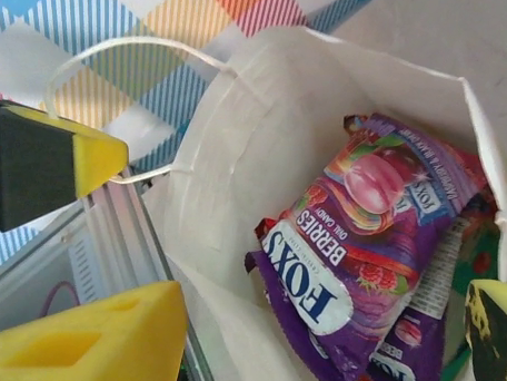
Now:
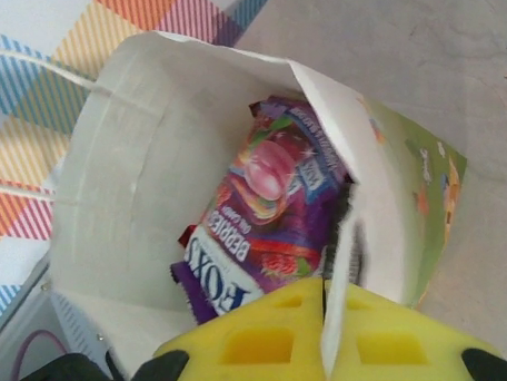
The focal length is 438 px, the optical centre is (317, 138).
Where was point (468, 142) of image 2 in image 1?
out of view
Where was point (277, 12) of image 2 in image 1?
[361, 30]
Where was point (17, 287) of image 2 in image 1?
[36, 232]
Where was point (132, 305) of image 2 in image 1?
[214, 286]
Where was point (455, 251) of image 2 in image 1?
hidden
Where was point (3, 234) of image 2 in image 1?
hidden
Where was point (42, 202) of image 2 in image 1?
hidden
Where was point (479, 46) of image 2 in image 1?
out of view
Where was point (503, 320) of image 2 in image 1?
out of view
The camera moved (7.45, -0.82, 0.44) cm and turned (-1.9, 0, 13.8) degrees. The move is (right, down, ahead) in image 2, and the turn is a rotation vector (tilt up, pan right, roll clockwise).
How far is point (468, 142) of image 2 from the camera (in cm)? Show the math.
Match in image 1: out of view, so can't triangulate
Estimated depth ≈ 41.2 cm
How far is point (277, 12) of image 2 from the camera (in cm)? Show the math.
Match in image 1: (361, 30)
Lens distortion: small
With the camera's turn undone = (361, 30) rotated by (1.9, 0, -13.8) degrees = (332, 7)
Parallax in x = 332 - 277 = 55 px
Pixels from centre = 332 - 317 = 15 px
Depth = (focal length × move right - pixels from centre × move ahead) / parallax = (438 × 7.45 - 15 × 0.44) / 55 = (3263.1 - 6.6) / 55 = 3256.5 / 55 = 59.2 cm
